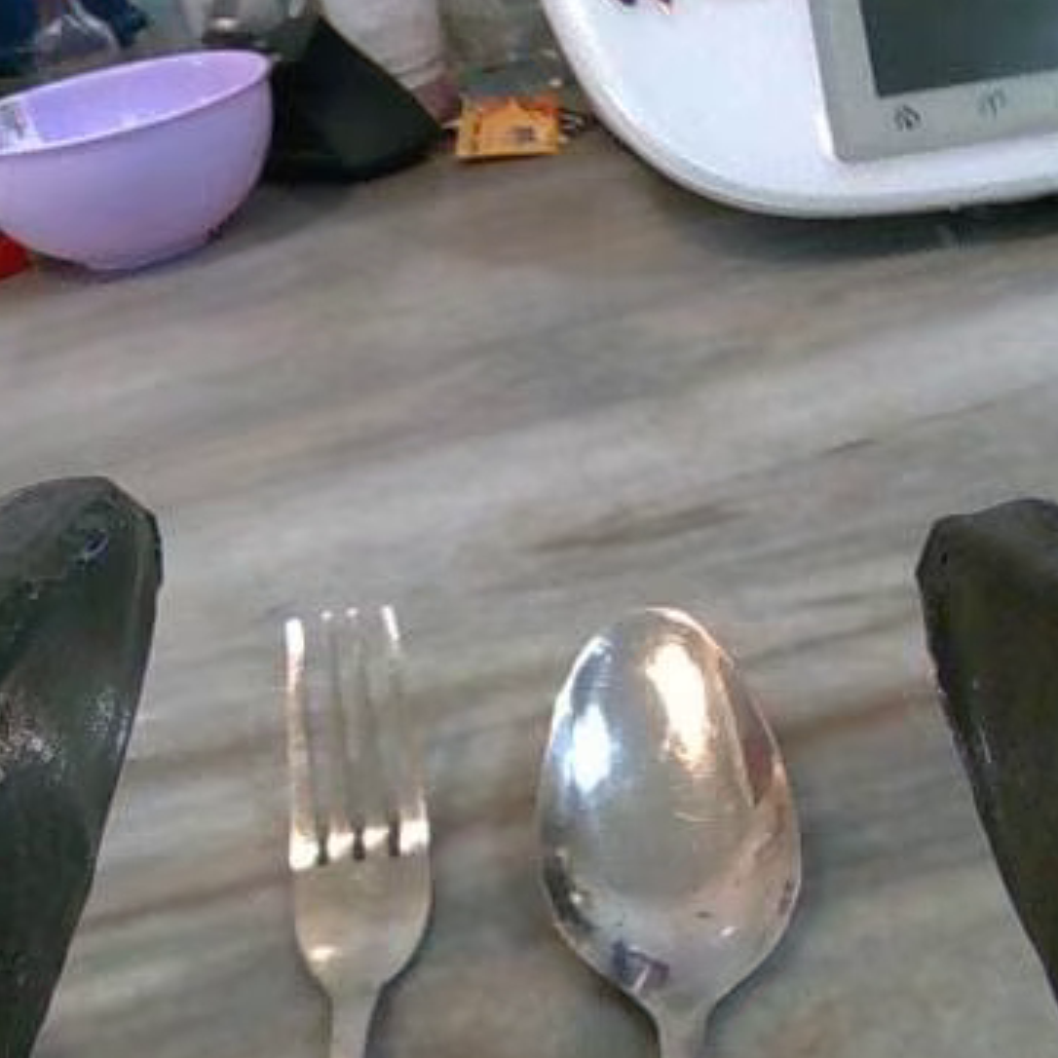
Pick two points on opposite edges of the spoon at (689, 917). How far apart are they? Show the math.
Real size ≈ 3.5 cm
Endpoints: (553, 924), (793, 913)
Apparent size = sqrt((793 - 553)^2 + (924 - 913)^2) = 240 px
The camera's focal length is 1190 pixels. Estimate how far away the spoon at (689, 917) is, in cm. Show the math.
Depth = focal length * real size / apparent size = 1190 * 3.5 / 240 = 17.4 cm
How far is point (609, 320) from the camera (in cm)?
37.0
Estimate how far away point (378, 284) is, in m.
0.43
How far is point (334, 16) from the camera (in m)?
0.56
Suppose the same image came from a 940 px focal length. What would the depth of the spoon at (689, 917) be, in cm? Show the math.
Depth = focal length * real size / apparent size = 940 * 3.5 / 240 = 13.7 cm
